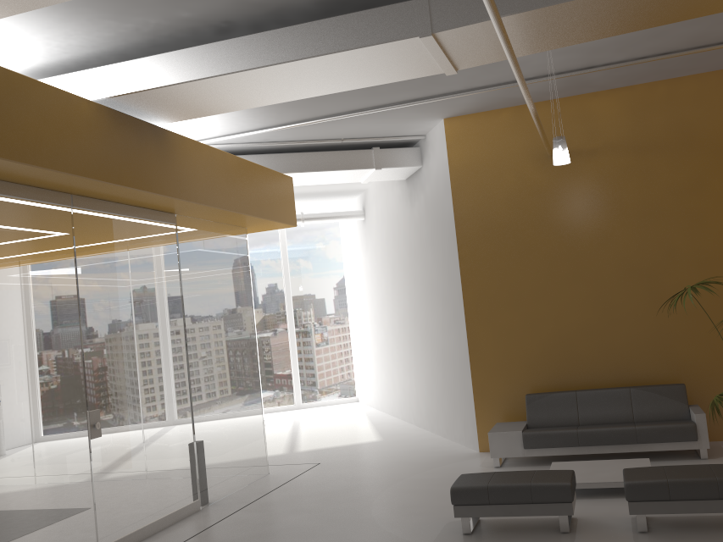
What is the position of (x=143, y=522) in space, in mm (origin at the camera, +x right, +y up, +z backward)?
(-2105, -2439, -7301)

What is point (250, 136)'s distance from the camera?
10171 millimetres

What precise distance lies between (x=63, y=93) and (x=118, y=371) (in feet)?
8.58

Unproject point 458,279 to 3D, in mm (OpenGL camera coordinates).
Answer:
(1309, -109, -10142)

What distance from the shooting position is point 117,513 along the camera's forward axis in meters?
6.95

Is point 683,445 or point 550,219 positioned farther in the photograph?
point 550,219

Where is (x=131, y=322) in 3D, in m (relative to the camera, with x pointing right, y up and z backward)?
(-2.27, -0.51, -7.50)

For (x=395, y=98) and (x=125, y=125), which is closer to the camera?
(x=125, y=125)

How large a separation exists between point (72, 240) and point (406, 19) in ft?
11.6

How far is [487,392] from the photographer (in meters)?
9.87

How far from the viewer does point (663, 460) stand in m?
8.29

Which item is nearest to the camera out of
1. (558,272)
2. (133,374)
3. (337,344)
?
(133,374)

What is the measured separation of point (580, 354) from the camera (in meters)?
9.53

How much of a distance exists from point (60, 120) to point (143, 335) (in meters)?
2.45

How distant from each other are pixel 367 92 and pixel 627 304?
4.16 metres

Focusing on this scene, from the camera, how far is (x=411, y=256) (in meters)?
12.3

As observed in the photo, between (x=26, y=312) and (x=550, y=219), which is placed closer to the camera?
(x=26, y=312)

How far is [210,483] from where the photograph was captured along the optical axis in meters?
8.51

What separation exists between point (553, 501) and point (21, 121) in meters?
5.08

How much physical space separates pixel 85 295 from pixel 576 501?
4913 millimetres

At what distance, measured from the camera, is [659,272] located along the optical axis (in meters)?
9.26

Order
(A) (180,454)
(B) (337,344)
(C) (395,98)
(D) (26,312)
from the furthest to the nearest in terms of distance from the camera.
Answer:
1. (B) (337,344)
2. (C) (395,98)
3. (A) (180,454)
4. (D) (26,312)

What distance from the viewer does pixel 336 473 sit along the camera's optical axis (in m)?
9.46
